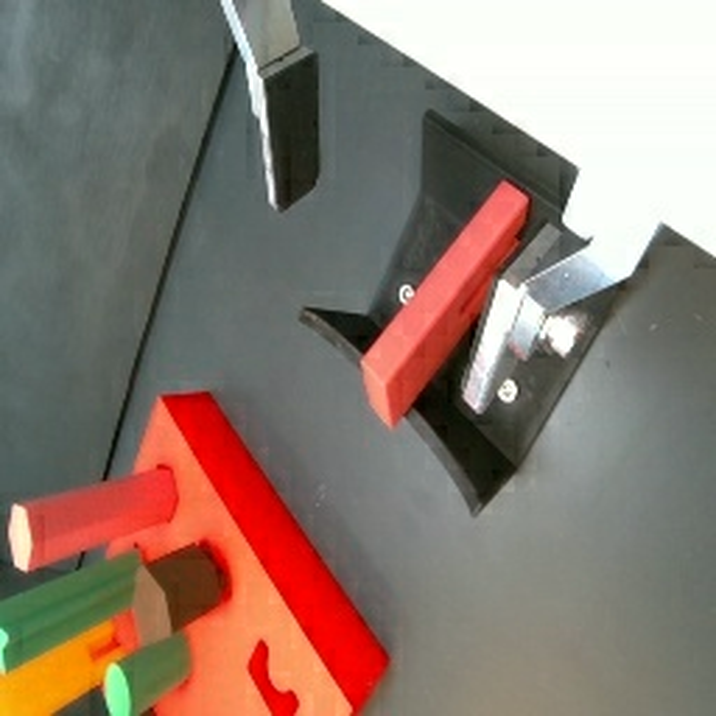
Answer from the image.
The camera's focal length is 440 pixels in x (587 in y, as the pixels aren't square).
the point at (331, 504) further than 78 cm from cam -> No
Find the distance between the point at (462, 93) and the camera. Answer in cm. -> About 26.7 cm
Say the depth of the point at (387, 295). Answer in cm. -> About 28.9 cm
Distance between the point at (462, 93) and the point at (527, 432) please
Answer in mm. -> About 157 mm
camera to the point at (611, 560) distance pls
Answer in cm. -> About 22.7 cm
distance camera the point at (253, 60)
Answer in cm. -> About 14.5 cm
